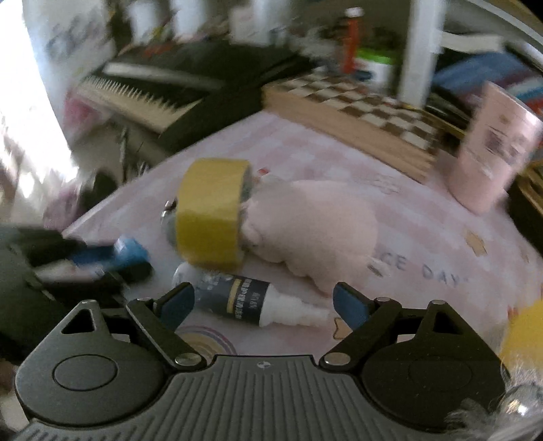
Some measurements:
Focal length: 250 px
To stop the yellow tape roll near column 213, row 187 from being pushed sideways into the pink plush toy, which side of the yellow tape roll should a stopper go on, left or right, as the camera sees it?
right
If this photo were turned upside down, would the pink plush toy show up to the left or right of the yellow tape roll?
left
